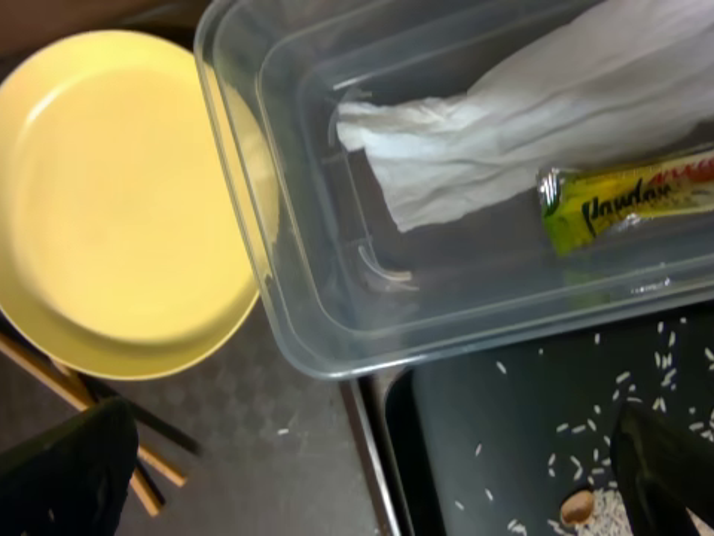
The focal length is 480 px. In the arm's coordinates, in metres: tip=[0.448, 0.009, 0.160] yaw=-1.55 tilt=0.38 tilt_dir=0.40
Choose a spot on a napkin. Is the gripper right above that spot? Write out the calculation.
Napkin: at (549, 103)
Where the gripper would land: (397, 358)
Gap right in the image ≈ 0.061 m
Gap up in the image ≈ 0.100 m
Image right, in the arm's axes = (cos(yaw), sin(yaw)) = (cos(-1.55), sin(-1.55)) = (0.021, -1.000)
Image up, in the arm's axes = (-sin(yaw), cos(yaw)) = (1.000, 0.021)
Move = gap right × image right + gap up × image up = 0.061 × (0.021, -1.000) + 0.100 × (1.000, 0.021) = (0.101, -0.059) m
Goal = tip + move = (0.448, 0.009) + (0.101, -0.059) = (0.549, -0.050) m
Length of the move = √(0.101² + (-0.059)²) = 0.117 m
Lined up (within 0.02 m)? 0.117 ≥ 0.02, so no
